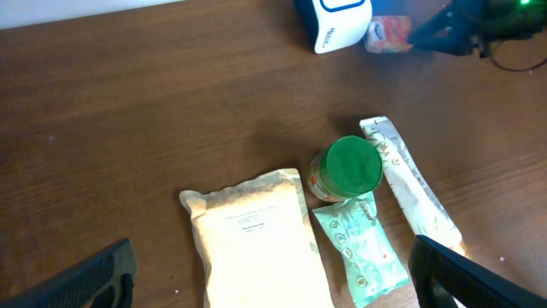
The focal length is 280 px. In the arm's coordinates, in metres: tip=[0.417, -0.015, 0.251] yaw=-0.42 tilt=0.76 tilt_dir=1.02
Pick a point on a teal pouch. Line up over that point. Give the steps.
Teal pouch: pixel (377, 275)
Where the gripper would land: (245, 242)
Offset right in the image ≈ 0.153 m
Offset up in the image ≈ -0.034 m
Image right, in the arm's axes = (cos(yaw), sin(yaw)) = (cos(-0.42), sin(-0.42)) = (0.913, -0.408)
Image up, in the arm's axes = (-sin(yaw), cos(yaw)) = (0.408, 0.913)
Move = offset right * image right + offset up * image up = 0.153 * (0.913, -0.408) + (-0.034) * (0.408, 0.913) = (0.126, -0.093) m
Goal = tip + move = (0.417, -0.015) + (0.126, -0.093) = (0.543, -0.108) m
Length of the move = sqrt(0.126^2 + (-0.093)^2) = 0.157 m
Lined up already (within 0.02 m)? 0.157 >= 0.02, so no
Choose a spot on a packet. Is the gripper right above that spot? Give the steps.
Packet: pixel (253, 232)
Where the gripper would land: (245, 242)
Offset right in the image ≈ 0.009 m
Offset up in the image ≈ 0.012 m
Image right, in the arm's axes = (cos(yaw), sin(yaw)) = (cos(-0.42), sin(-0.42)) = (0.913, -0.408)
Image up, in the arm's axes = (-sin(yaw), cos(yaw)) = (0.408, 0.913)
Move = offset right * image right + offset up * image up = 0.009 * (0.913, -0.408) + 0.012 * (0.408, 0.913) = (0.013, 0.007) m
Goal = tip + move = (0.417, -0.015) + (0.013, 0.007) = (0.430, -0.008) m
Length of the move = sqrt(0.013^2 + 0.007^2) = 0.015 m
Lined up (within 0.02 m)? 0.015 < 0.02, so yes
